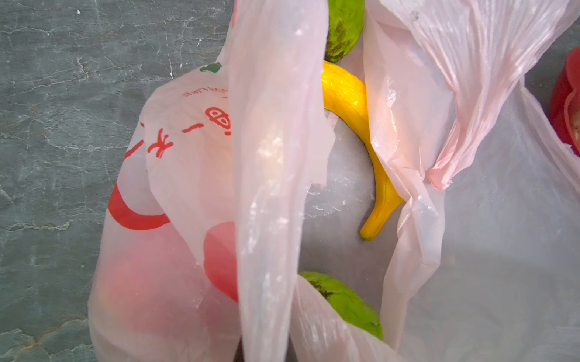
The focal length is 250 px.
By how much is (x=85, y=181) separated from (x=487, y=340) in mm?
336

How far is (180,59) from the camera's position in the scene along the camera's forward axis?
0.220m

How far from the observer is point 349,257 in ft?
0.673

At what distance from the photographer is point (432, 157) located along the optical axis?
0.178 metres

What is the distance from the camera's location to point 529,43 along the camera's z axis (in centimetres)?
12.5

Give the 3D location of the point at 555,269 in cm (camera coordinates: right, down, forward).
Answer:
(24.2, 7.7, 25.5)

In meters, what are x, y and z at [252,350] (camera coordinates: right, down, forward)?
(-0.010, 0.042, 0.066)

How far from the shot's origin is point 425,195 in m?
0.193

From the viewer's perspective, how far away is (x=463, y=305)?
0.221m

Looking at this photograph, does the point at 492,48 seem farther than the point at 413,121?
No

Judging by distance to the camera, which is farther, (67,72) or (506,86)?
(67,72)

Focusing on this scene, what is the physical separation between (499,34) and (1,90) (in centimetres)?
32.1

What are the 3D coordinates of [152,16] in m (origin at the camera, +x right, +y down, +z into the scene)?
(-0.133, -0.148, 0.225)

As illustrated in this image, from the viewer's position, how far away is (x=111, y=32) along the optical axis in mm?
209

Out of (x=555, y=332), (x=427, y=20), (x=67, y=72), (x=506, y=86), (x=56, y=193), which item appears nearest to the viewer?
(x=427, y=20)

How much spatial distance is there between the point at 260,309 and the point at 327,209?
0.500 ft

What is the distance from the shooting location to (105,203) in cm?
16.8

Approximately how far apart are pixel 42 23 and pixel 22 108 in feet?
0.264

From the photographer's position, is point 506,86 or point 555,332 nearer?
point 506,86

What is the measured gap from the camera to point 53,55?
0.619 ft

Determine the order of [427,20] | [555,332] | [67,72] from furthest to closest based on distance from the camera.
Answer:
[555,332]
[67,72]
[427,20]

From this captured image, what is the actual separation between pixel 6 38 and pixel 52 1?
0.166ft

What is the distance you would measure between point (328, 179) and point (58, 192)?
20.8cm
